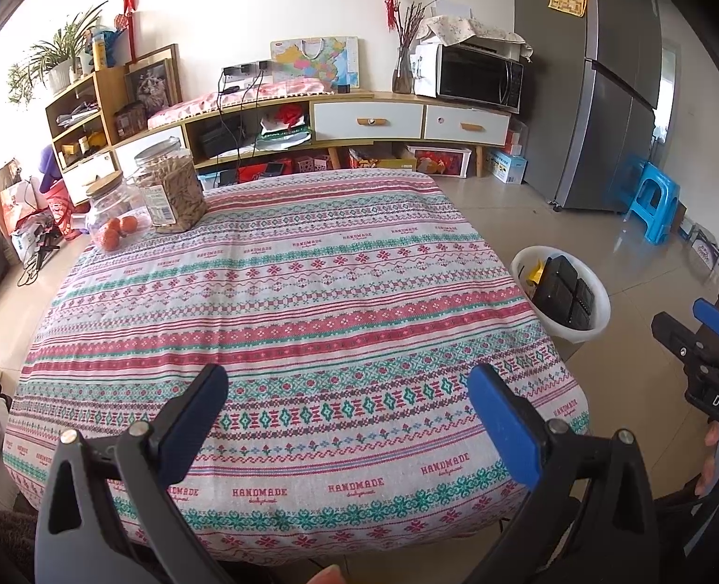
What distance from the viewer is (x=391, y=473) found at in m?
0.183

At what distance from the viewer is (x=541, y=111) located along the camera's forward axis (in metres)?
1.027

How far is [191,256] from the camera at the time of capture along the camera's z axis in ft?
1.179

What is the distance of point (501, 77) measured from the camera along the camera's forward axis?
2.970 ft

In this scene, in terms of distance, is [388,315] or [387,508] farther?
[388,315]

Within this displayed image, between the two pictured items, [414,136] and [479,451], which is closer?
[479,451]

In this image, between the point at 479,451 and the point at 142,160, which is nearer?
the point at 479,451

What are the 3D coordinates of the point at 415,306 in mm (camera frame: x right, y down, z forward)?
(60, 16, 306)

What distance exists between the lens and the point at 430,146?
121.7cm

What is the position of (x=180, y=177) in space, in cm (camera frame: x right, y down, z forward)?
(-28.1, -18.1, 36.5)

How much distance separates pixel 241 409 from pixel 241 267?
19.6 cm

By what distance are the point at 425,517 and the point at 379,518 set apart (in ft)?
0.114

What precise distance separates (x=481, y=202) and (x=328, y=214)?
97.7cm

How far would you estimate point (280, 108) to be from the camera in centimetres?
101.8

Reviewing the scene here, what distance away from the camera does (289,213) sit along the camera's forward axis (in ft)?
1.441

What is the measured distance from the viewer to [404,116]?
1048 millimetres

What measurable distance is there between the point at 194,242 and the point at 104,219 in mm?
204
